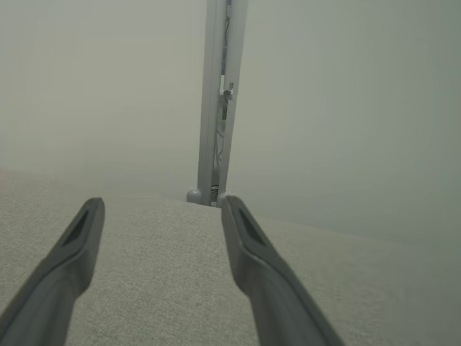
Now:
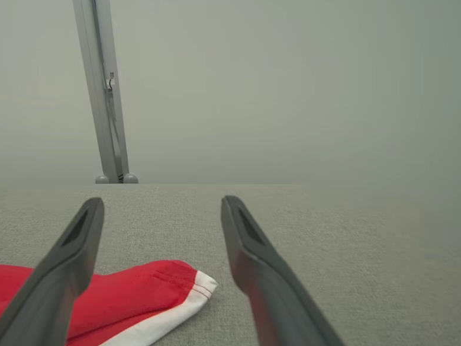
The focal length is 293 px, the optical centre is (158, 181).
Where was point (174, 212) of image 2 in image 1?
[311, 270]
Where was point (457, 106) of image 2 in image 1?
out of view
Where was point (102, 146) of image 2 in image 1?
[202, 158]
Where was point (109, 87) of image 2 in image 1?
[224, 98]
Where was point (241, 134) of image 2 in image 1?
[375, 172]
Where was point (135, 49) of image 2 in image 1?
[263, 59]
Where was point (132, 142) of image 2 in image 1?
[236, 160]
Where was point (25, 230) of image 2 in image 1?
[132, 253]
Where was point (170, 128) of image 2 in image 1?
[285, 151]
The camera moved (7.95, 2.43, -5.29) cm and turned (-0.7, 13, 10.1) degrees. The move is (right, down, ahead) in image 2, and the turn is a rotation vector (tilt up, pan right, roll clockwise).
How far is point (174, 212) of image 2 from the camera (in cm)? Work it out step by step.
Same point in image 1: (311, 270)
Lens distortion: small
Corrected for the turn = (311, 270) rotated by (0.7, -13, -10.1) degrees = (245, 238)
Shift in x = 245 - 174 = 71 px
Pixels from centre = 245 - 158 = 87 px
Depth = (focal length * move right - pixels from centre * move ahead) / shift = (293 * 7.95 - 87 * (-5.29)) / 71 = (2329.35 - (-460.23)) / 71 = 2789.58 / 71 = 39.3 cm
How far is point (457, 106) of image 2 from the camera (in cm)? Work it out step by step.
Same point in image 1: out of view, so can't triangulate
Depth: about 58.6 cm
